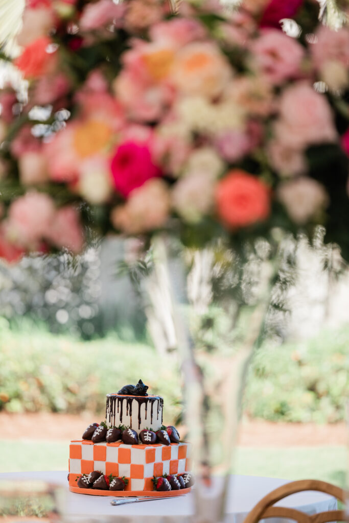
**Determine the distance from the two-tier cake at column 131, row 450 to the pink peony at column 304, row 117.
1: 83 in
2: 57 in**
2

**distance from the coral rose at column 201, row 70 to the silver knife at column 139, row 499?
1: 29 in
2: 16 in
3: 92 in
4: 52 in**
4

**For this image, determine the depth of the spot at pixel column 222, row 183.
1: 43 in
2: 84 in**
1

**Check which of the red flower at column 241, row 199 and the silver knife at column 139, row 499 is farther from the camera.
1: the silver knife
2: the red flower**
1

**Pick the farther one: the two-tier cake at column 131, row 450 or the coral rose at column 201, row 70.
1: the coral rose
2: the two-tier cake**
2

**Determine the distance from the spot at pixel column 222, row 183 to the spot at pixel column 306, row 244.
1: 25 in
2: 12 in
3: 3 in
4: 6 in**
4

